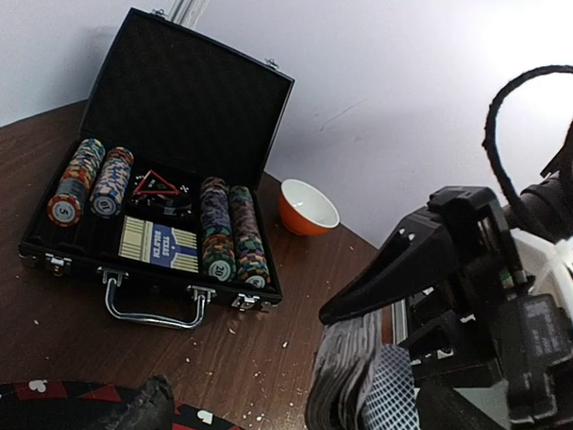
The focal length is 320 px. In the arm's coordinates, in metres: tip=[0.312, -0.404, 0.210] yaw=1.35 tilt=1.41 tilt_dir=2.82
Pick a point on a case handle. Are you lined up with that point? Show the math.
Case handle: at (112, 278)
Where the gripper would land if it went straight down: below the picture
Error right in the picture: about -0.107 m
Error up in the picture: about 0.147 m
Picture right, in the arm's axes = (cos(yaw), sin(yaw)) = (cos(1.35), sin(1.35)) = (0.219, 0.976)
Picture up, in the arm's axes = (-sin(yaw), cos(yaw)) = (-0.976, 0.219)
Move = error right * picture right + error up * picture up = -0.107 * (0.219, 0.976) + 0.147 * (-0.976, 0.219) = (-0.167, -0.072) m
New position = tip + move = (0.312, -0.404) + (-0.167, -0.072) = (0.145, -0.476) m
Distance to move = sqrt((-0.167)^2 + (-0.072)^2) = 0.182 m
Lined up (within 0.02 m)? 0.182 >= 0.02, so no
